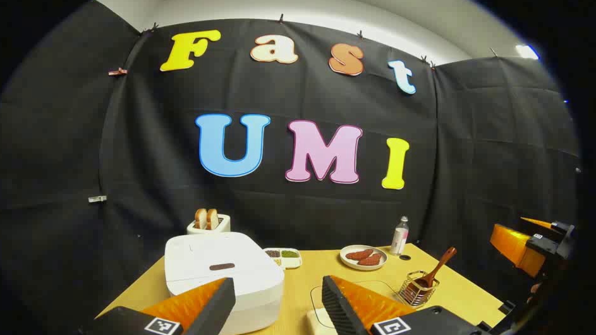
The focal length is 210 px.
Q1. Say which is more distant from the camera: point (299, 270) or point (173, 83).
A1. point (173, 83)

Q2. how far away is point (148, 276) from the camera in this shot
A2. 41.7 cm

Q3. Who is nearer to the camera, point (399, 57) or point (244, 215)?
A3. point (244, 215)

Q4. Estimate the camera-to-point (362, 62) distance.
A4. 93.7 cm

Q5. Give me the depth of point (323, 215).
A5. 88.0 cm

